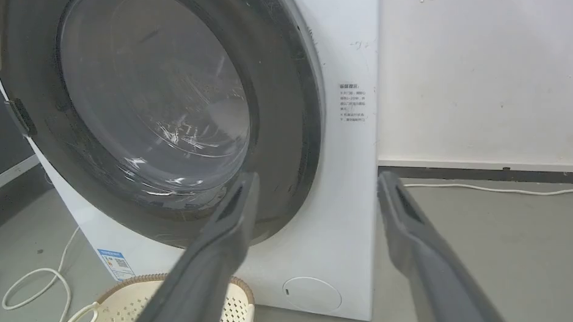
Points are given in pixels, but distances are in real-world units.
How much distance lies between the spot at (x=543, y=112) and the spot at (x=324, y=131), point to point? Answer: Approx. 0.784 m
Which one is more distant from the lens: the spot at (x=429, y=106) or the spot at (x=118, y=40)? Answer: The spot at (x=429, y=106)
Give me the range from the camera to the spot at (x=324, y=131). Answer: Approx. 0.345 m
For this image, determine the depth of the spot at (x=495, y=126). Answer: Approx. 0.808 m
What is the distance between the spot at (x=118, y=40) and the spot at (x=466, y=38), measured point to point? Answer: Approx. 0.774 m
Check whether the distance from the camera to the spot at (x=466, y=38) is below 0.6 m. (Y/N) Answer: N
